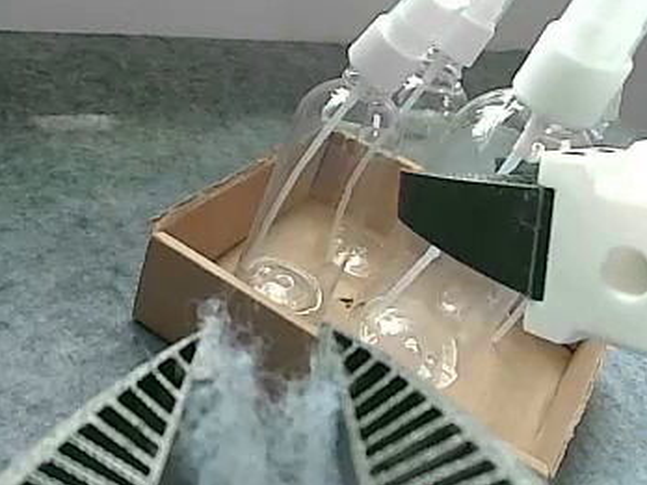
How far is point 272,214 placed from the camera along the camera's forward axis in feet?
1.154

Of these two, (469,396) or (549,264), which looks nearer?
(549,264)

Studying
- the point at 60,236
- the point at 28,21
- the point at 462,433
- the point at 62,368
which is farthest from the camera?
the point at 28,21

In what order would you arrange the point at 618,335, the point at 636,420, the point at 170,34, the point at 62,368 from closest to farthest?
the point at 618,335
the point at 62,368
the point at 636,420
the point at 170,34

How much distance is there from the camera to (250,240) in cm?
36.1

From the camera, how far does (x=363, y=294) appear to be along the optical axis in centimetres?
37.8

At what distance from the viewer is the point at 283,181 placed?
33.6 centimetres

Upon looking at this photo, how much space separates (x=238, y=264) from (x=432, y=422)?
245 millimetres

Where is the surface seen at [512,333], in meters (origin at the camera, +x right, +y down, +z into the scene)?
(0.087, 0.042, 0.394)

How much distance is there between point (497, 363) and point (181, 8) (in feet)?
1.004

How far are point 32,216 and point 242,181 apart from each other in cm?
8.9

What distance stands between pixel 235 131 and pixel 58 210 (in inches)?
5.51

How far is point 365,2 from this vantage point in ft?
2.035

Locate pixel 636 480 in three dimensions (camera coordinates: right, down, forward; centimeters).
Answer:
(12.2, 9.3, 34.0)

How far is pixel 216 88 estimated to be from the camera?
1.645ft

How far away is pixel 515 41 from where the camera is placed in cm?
75.2

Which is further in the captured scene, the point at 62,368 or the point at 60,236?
the point at 60,236

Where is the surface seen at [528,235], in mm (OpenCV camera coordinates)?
(42, -2, 177)

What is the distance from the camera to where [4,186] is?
0.353 m

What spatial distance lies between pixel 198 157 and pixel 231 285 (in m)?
0.161

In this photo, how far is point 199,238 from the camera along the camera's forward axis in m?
0.331

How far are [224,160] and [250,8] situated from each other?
17.2 cm

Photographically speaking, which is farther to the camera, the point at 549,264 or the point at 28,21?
the point at 28,21
